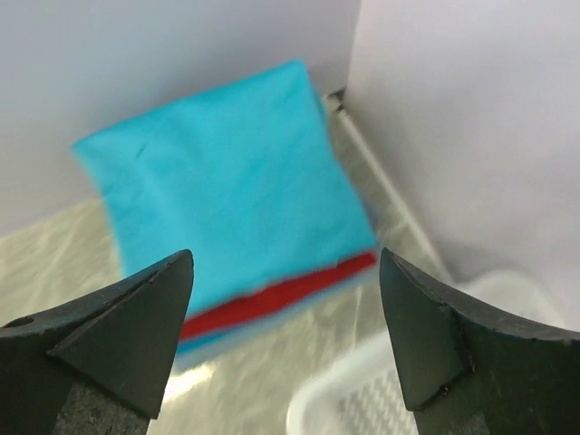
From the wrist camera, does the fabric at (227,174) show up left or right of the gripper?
Left.
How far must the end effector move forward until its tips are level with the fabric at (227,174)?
162 mm.
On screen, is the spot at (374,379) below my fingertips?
Yes.
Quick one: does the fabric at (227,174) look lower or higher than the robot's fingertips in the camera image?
Higher.
